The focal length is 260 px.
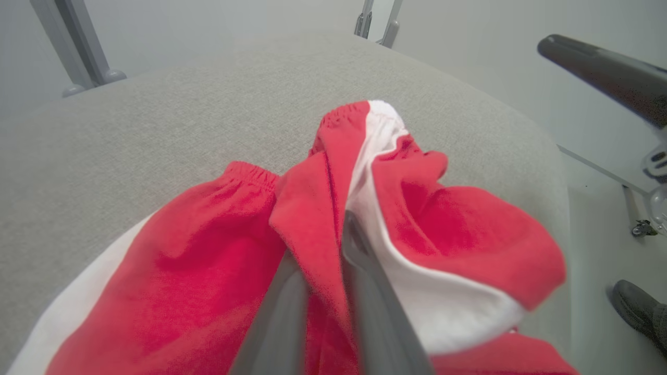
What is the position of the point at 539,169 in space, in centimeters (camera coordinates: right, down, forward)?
(24.4, -3.5, 29.5)

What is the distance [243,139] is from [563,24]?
947mm

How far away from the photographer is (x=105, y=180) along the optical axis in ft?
0.546

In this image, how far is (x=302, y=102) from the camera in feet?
0.897

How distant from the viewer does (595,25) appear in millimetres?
627

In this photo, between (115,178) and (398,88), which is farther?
(398,88)

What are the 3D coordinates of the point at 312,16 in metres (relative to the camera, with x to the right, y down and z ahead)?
(-0.068, -0.609, 0.839)

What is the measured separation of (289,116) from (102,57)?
0.482 metres

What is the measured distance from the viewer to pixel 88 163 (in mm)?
173

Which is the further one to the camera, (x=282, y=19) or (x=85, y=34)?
(x=282, y=19)

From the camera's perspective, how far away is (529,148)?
1.055 ft

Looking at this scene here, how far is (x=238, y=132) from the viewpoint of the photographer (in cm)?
22.2

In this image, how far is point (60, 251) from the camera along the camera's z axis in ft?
0.433

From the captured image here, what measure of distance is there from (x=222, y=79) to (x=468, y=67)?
936mm

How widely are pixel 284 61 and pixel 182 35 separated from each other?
38.8 centimetres

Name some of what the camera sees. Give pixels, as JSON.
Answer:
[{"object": "waistband", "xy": [249, 172]}, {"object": "red-and-white shorts", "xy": [448, 229]}]

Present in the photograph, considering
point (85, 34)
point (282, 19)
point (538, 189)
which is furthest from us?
point (282, 19)

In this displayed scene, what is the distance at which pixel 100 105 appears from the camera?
0.720 feet
